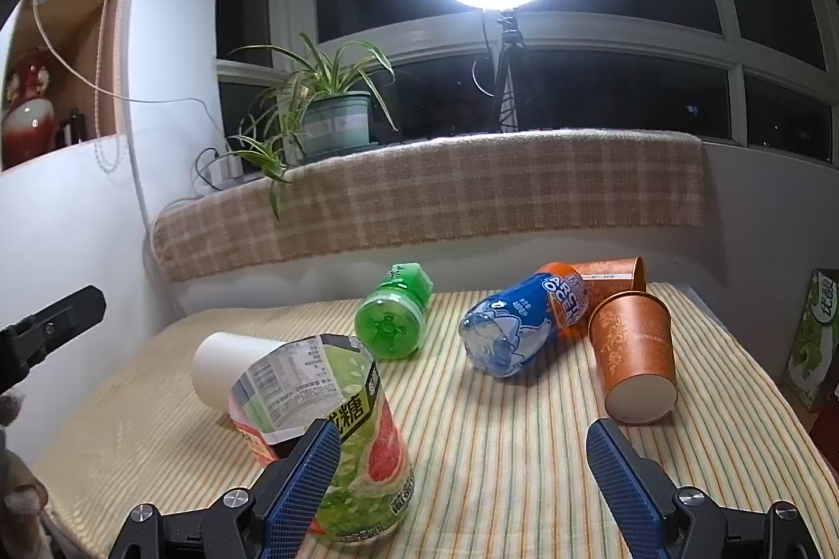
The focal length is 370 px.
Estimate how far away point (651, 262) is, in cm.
46.5
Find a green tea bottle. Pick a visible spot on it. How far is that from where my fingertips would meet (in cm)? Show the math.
Where the fingertips would meet: pixel (465, 425), depth ≈ 12.9 cm
Green tea bottle: pixel (388, 321), depth ≈ 32.9 cm
Forward = object depth − fingertip depth = 32.9 − 12.9 = 20.0 cm
Right of the fingertips ≈ -6.8 cm
Down from the fingertips ≈ -3.9 cm
Straight-line distance = √(forward² + right² + down²) = √(20.0² + (-6.8)² + (-3.9)²) = 21.5 cm
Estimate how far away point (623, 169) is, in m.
0.409
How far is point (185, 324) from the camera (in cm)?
49.7
